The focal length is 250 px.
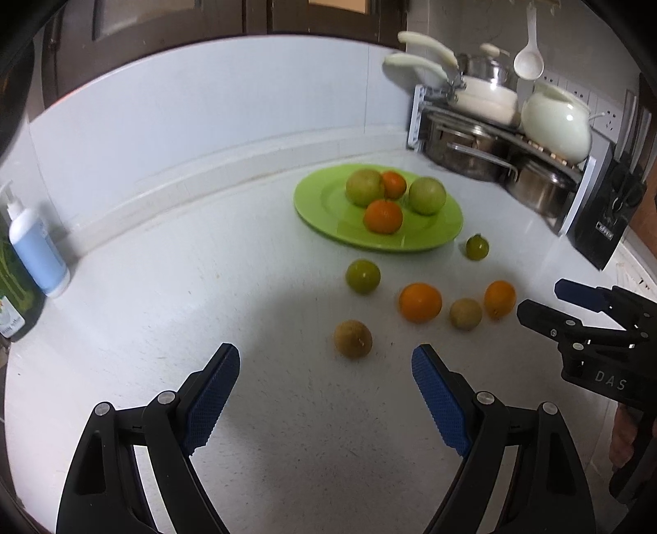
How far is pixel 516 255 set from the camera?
26.7 cm

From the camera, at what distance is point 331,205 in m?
0.315

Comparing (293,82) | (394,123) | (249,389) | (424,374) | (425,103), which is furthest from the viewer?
(394,123)

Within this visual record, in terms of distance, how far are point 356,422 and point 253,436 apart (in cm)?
6.8

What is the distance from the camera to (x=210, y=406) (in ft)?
0.250

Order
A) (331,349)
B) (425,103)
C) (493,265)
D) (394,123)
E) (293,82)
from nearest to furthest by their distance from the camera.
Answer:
1. (331,349)
2. (493,265)
3. (293,82)
4. (425,103)
5. (394,123)

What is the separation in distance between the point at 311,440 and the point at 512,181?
562 mm

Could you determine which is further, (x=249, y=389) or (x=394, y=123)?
(x=394, y=123)

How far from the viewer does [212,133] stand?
0.310 metres

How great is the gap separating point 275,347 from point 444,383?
0.437 ft

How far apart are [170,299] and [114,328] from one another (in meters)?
0.073

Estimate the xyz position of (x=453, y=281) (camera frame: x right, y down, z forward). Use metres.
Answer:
(0.129, 0.002, 0.232)

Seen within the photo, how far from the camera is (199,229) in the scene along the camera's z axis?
291mm

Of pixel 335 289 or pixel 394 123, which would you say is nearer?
pixel 335 289

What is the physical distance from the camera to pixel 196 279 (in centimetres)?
23.1

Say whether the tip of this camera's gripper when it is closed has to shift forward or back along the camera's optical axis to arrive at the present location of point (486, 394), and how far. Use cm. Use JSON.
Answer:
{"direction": "back", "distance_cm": 6.3}

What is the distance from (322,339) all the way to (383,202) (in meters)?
0.157

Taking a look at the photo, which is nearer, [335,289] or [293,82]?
[335,289]

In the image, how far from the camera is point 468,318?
0.180 metres

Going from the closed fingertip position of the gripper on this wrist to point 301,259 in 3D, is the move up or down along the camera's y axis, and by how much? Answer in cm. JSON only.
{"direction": "up", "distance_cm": 5.5}

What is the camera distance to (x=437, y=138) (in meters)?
0.432

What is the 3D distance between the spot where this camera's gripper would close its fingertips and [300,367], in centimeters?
5.4

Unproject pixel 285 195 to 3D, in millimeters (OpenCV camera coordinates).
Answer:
(-58, -120, 348)

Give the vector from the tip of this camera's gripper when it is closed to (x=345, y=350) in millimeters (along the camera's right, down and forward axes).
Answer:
(14, 14, 36)

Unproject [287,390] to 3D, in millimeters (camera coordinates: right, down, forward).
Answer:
(-27, 76, 160)

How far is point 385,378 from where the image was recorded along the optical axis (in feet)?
0.546

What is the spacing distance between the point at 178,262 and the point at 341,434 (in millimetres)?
237
